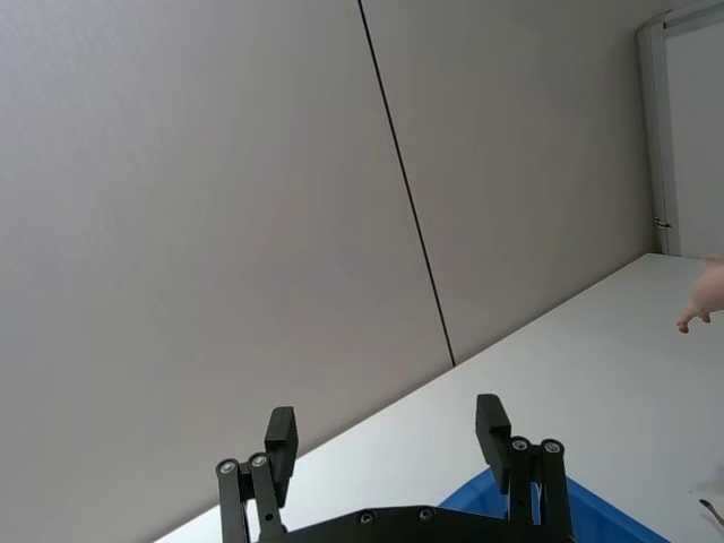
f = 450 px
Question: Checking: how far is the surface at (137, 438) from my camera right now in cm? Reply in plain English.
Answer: Approximately 45 cm.

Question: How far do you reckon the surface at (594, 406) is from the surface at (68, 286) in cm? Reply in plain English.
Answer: About 53 cm apart.

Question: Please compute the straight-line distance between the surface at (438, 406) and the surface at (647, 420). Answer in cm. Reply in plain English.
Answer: Looks like 22 cm.

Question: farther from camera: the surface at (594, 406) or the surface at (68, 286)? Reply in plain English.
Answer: The surface at (594, 406) sits farther back.

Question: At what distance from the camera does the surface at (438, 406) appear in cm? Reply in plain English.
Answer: Close to 54 cm.

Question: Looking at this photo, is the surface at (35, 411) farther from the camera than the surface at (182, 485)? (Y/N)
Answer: N

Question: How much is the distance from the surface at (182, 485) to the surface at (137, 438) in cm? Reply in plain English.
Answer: ~8 cm

